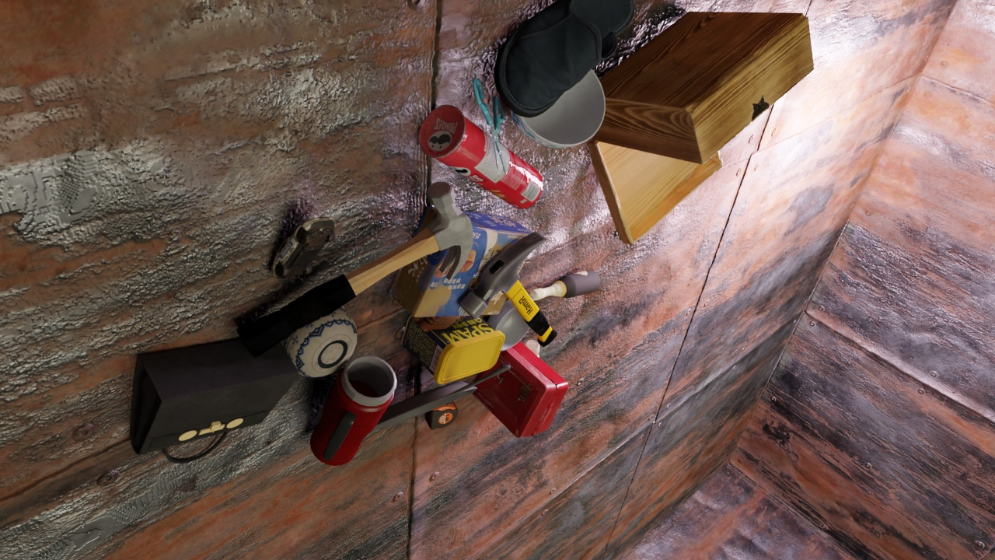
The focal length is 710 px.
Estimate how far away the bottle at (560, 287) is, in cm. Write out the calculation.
Opposite edges: (529, 293), (600, 279)
Real size across the line of sight ≈ 14.2 cm
Size in pixels = sqrt((600 - 529)^2 + (293 - 279)^2) = 72 px
Distance from the camera = focal length * real size / size in pixels = 710 * 14.2 / 72 = 140.0 cm
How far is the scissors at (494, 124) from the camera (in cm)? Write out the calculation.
Opposite edges: (476, 77), (507, 172)
Real size across the line of sight ≈ 13.6 cm
Size in pixels = sqrt((507 - 476)^2 + (172 - 77)^2) = 100 px
Distance from the camera = focal length * real size / size in pixels = 710 * 13.6 / 100 = 96.6 cm
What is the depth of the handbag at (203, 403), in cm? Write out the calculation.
Opposite edges: (130, 419), (299, 374)
Real size across the line of sight ≈ 22.7 cm
Size in pixels = sqrt((299 - 130)^2 + (419 - 374)^2) = 175 px
Distance from the camera = focal length * real size / size in pixels = 710 * 22.7 / 175 = 92.1 cm
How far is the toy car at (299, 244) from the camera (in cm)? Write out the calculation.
Opposite edges: (326, 216), (280, 278)
Real size across the line of sight ≈ 9.5 cm
Size in pixels = sqrt((326 - 280)^2 + (278 - 216)^2) = 77 px
Distance from the camera = focal length * real size / size in pixels = 710 * 9.5 / 77 = 87.6 cm
